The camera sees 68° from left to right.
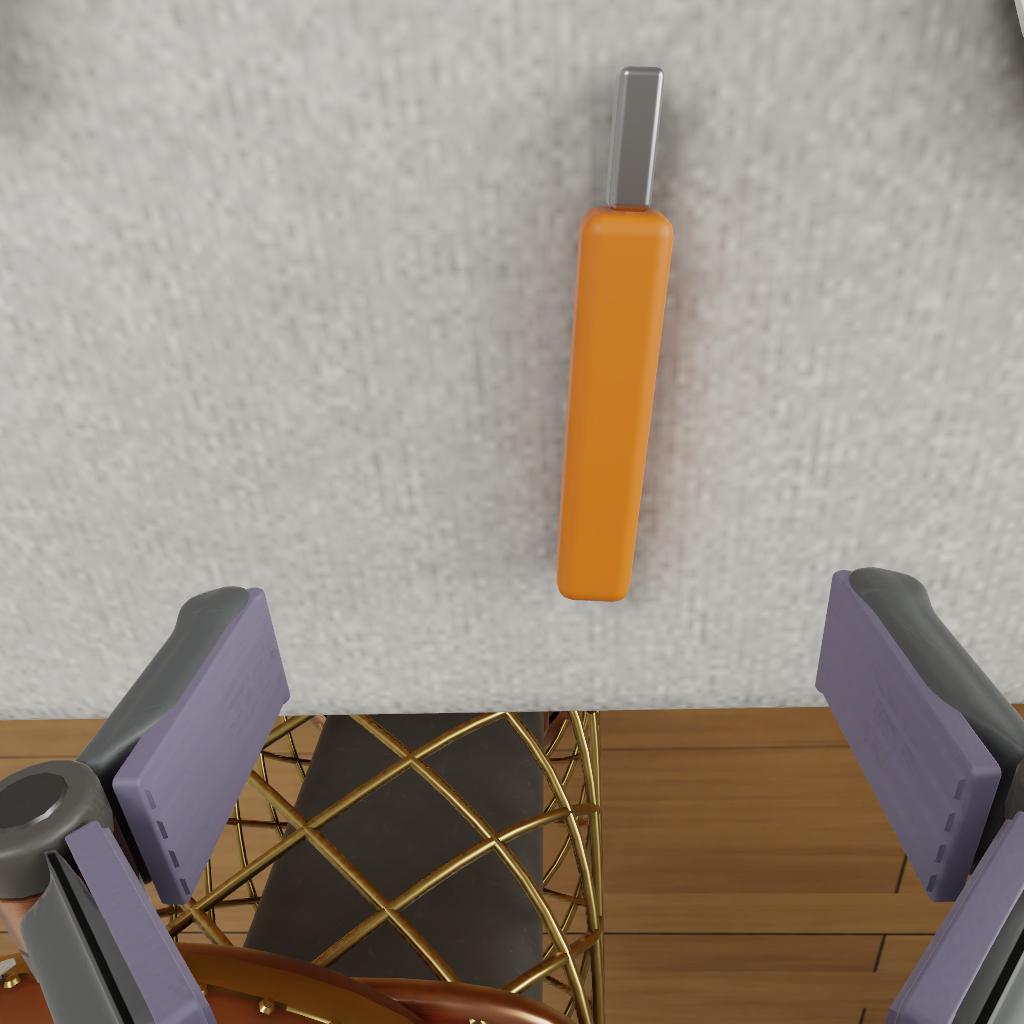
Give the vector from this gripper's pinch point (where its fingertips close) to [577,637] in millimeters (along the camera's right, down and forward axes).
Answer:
(17, 21, 124)

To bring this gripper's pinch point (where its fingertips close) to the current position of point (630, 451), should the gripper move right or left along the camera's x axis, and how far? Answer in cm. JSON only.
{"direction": "right", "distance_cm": 2.6}

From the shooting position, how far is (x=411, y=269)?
203 mm

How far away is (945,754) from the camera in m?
0.092

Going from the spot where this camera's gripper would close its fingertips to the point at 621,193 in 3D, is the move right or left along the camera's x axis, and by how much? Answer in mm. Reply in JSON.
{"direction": "right", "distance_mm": 20}

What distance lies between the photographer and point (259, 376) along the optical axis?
0.719ft

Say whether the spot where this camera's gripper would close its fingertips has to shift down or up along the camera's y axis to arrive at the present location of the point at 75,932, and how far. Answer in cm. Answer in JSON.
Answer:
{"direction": "down", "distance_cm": 2.3}

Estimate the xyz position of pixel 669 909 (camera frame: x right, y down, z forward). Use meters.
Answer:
(0.320, 0.808, 1.531)

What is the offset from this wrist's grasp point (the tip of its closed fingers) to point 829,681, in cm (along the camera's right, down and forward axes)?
(4.8, 0.7, -0.6)

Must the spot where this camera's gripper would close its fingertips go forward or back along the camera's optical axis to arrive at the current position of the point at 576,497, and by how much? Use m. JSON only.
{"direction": "forward", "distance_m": 0.074}

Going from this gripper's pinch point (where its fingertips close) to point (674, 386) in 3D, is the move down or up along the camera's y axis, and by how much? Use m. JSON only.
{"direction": "up", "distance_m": 0.057}

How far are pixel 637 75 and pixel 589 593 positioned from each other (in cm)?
13.3

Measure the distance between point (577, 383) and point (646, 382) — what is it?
18 mm

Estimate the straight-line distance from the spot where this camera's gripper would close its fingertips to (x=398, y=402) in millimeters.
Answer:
109

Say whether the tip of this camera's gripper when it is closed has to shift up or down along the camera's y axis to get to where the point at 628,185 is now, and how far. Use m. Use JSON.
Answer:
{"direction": "up", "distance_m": 0.098}

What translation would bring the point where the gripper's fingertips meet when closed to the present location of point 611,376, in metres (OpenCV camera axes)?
(0.020, -0.056, 0.058)

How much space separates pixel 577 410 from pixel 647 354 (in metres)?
0.023

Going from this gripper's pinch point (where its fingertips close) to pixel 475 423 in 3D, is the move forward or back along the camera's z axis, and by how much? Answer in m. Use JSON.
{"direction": "forward", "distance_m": 0.089}

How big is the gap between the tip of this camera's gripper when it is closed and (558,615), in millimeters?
121

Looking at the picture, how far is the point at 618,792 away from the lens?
1382 mm
